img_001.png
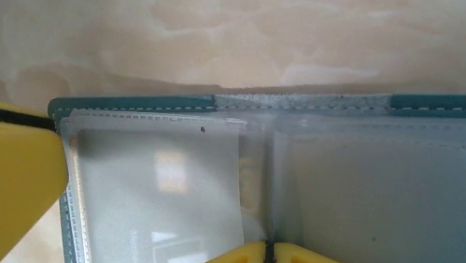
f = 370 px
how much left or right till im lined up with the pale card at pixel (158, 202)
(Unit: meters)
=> left 0.031 m
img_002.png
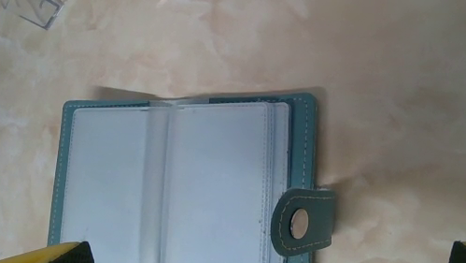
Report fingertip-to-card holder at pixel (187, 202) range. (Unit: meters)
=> 0.096 m
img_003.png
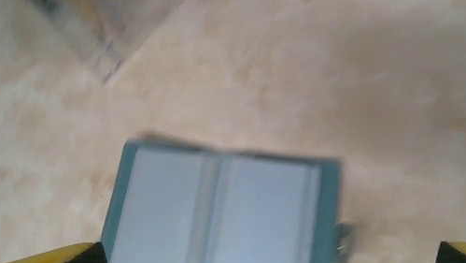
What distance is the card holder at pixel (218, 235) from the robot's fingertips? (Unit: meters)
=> 0.157 m
